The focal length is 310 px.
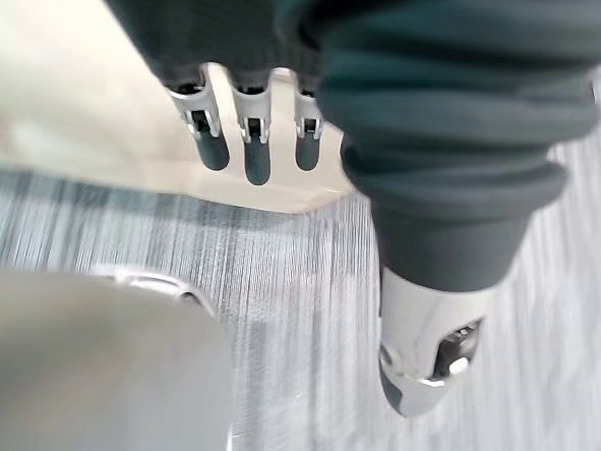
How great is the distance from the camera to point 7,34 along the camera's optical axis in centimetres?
21.7

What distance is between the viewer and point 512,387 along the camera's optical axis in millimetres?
806

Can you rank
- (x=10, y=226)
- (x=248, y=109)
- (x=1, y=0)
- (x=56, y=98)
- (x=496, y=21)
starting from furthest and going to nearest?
(x=10, y=226), (x=56, y=98), (x=1, y=0), (x=248, y=109), (x=496, y=21)

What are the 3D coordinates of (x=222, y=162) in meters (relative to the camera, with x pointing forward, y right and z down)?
(0.190, -0.047, -0.038)

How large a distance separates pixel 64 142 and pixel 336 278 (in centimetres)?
52.5

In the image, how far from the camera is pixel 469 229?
0.056 m

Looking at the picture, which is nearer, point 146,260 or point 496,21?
point 496,21

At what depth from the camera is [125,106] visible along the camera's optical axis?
270 millimetres

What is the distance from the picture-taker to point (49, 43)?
224mm

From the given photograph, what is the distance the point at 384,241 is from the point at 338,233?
64.8 centimetres

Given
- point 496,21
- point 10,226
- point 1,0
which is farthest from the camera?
point 10,226

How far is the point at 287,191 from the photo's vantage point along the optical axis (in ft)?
1.616

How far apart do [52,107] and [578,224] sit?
1.402 meters

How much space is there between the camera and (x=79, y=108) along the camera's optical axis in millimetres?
273

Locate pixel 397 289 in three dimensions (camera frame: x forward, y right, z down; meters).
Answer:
(0.073, 0.023, 0.015)

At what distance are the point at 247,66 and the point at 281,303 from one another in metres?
0.598

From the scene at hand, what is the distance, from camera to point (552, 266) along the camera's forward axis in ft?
3.122

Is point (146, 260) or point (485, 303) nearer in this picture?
point (485, 303)

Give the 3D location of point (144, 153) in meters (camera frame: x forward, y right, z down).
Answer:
(0.355, -0.173, -0.081)

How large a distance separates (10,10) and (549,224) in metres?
1.275

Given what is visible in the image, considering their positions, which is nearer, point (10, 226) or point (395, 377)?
point (395, 377)

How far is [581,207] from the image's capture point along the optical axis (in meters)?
1.067

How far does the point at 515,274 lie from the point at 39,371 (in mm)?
1057
